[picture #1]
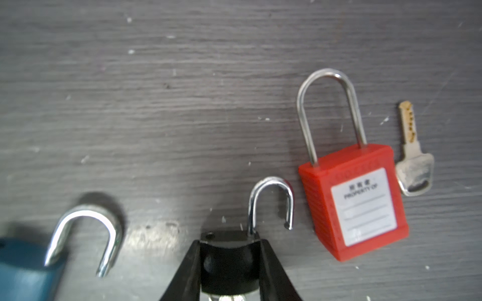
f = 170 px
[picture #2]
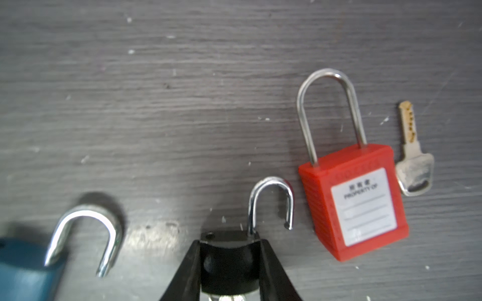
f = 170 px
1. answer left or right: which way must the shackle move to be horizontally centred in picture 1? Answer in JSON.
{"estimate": "left"}
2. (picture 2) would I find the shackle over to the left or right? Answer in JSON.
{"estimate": "right"}
